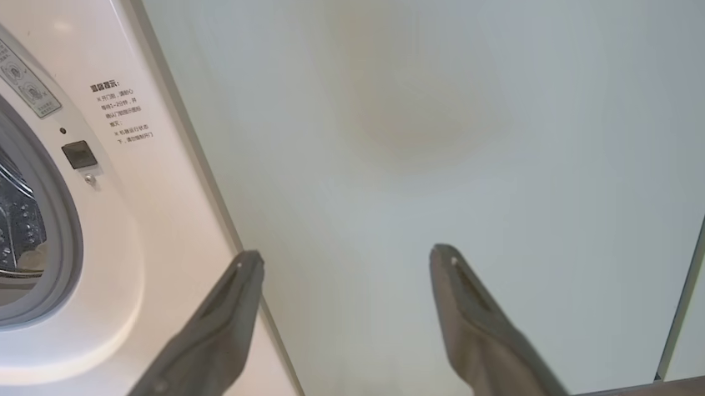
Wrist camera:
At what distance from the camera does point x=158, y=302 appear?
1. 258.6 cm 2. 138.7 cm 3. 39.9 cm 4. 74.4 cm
3.
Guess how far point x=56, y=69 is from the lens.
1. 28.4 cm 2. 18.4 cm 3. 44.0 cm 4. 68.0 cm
1.
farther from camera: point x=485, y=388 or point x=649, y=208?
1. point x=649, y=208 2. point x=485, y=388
1.
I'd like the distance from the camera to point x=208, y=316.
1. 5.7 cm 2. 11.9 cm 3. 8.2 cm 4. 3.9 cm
3.
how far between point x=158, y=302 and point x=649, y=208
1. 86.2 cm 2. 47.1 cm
2.
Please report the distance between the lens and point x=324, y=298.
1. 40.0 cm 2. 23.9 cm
1.
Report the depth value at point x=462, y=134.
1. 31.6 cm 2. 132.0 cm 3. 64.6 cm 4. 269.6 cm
1.
